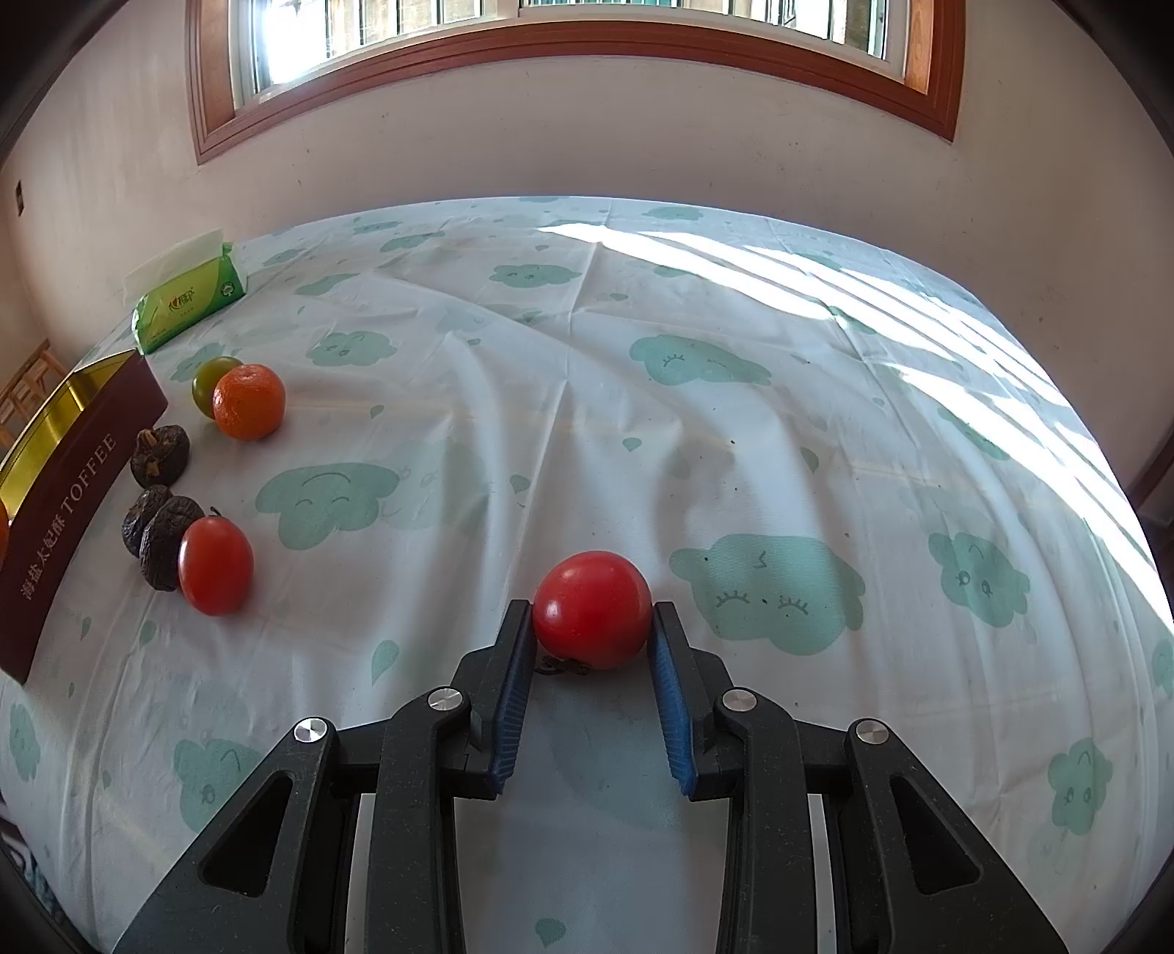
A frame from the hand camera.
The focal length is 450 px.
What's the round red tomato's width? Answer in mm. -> around 30 mm
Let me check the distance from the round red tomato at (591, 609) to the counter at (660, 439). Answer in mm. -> around 91 mm
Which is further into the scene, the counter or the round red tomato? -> the counter
